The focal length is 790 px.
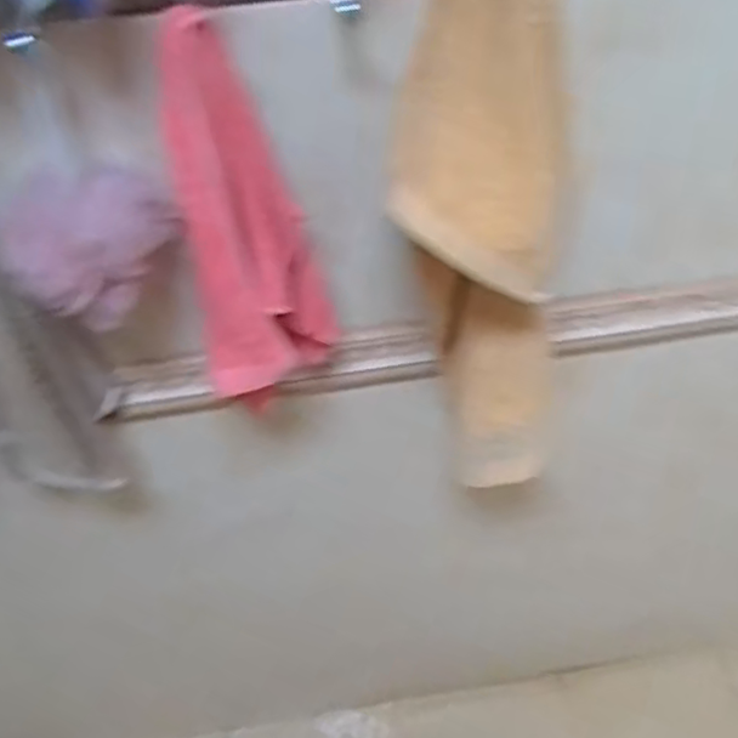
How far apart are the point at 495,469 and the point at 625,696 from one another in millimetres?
791

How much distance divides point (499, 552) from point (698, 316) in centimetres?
42.8

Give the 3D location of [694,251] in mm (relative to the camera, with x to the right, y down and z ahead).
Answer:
(304, -109, 734)

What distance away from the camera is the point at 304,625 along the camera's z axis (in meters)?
1.22

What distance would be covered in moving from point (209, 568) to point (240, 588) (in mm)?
72

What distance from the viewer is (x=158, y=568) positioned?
3.558 feet

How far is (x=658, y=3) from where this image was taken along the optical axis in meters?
0.59

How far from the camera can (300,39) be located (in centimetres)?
58.3

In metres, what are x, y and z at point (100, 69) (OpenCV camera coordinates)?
(-0.178, -0.198, 0.531)

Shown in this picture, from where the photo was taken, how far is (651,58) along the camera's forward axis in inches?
24.24

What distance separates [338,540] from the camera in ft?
3.65

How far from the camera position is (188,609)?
114.8 centimetres

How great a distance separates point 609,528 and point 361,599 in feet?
1.29

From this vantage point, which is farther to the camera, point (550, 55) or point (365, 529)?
point (365, 529)

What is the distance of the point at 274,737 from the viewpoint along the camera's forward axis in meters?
1.27

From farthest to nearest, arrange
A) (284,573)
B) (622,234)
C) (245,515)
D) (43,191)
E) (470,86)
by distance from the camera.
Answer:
(284,573)
(245,515)
(622,234)
(43,191)
(470,86)

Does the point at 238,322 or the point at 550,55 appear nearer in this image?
the point at 550,55

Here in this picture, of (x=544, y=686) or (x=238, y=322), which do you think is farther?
(x=544, y=686)

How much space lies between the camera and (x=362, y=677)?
126.7cm

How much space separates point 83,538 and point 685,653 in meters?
1.01

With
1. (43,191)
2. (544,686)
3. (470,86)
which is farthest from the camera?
(544,686)

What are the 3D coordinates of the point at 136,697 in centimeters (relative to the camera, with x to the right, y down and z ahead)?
(-36.0, 50.9, 120.5)

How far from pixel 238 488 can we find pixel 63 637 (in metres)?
0.40
